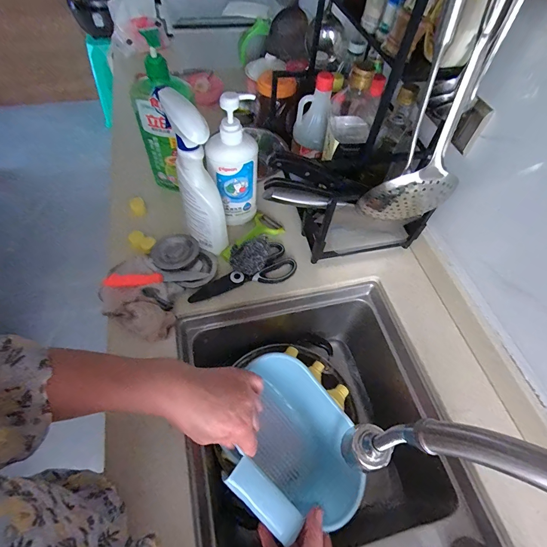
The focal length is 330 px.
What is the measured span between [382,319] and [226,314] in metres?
0.29

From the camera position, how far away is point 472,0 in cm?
37.7

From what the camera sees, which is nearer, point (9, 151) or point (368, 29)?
point (368, 29)

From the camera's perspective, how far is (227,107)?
479mm

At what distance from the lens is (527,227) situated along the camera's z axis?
516 mm

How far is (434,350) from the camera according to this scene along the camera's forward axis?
1.832 ft

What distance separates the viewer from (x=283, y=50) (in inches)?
29.93

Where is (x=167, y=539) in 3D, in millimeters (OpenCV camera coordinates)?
(-128, 321, 393)

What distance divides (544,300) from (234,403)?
0.49 metres

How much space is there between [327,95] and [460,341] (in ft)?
1.59

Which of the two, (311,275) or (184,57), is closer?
(311,275)

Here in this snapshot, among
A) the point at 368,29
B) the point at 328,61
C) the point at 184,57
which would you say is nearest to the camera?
the point at 368,29

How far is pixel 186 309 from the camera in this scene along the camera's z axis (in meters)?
0.56

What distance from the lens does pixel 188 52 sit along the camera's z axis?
3.305 ft

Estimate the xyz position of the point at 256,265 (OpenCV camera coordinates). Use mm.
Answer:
(-30, -13, 570)

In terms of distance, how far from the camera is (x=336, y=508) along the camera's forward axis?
441mm

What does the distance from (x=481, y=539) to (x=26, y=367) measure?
1.910 feet

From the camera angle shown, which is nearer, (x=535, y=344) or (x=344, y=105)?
(x=535, y=344)

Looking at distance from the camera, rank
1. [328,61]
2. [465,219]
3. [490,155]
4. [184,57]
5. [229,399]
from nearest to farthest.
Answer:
[229,399], [490,155], [465,219], [328,61], [184,57]

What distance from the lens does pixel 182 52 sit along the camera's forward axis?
1000 millimetres

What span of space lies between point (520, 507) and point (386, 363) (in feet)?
1.02

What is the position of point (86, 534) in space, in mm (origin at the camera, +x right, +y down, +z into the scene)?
(-162, 226, 282)

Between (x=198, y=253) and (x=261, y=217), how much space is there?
162mm
